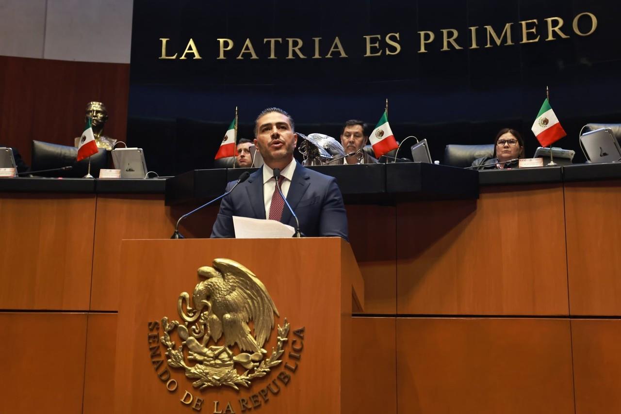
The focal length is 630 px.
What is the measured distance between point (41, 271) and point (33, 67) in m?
4.72

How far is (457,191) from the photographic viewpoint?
3.35 meters

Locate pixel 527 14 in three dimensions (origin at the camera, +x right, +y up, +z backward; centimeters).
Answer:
(224, 199, -654)

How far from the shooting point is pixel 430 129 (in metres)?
6.82

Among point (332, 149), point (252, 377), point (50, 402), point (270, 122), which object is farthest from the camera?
point (332, 149)

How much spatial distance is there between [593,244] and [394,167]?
1.07m

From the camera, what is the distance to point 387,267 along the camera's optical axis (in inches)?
138

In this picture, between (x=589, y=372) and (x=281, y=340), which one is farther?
(x=589, y=372)

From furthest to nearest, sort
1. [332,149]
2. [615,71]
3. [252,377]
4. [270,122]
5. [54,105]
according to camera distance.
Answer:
[54,105]
[615,71]
[332,149]
[270,122]
[252,377]

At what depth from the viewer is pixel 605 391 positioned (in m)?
3.04

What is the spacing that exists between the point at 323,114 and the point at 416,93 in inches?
40.5

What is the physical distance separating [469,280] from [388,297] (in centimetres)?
44

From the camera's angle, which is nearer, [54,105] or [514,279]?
[514,279]

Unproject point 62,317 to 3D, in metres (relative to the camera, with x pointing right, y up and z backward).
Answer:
(-1.43, -0.64, -3.65)

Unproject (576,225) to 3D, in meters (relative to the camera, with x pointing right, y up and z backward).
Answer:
(1.35, -0.10, -3.23)

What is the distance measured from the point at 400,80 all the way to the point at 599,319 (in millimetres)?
4263

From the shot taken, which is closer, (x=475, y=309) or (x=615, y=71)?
(x=475, y=309)

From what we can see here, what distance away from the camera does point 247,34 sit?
7.19 m

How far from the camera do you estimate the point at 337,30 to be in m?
7.03

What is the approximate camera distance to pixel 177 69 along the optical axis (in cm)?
719

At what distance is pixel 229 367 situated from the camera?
2062 millimetres

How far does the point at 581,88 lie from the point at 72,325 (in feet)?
17.0

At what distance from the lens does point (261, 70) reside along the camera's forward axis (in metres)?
7.14
